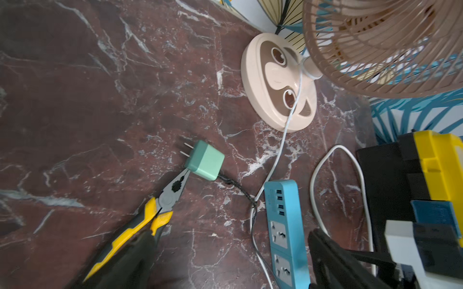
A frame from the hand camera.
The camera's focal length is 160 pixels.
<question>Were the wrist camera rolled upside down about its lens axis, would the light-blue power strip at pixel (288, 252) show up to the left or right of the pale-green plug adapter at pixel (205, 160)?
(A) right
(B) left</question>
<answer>B</answer>
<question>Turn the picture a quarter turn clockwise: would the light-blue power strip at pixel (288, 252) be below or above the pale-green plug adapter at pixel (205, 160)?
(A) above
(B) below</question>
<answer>B</answer>
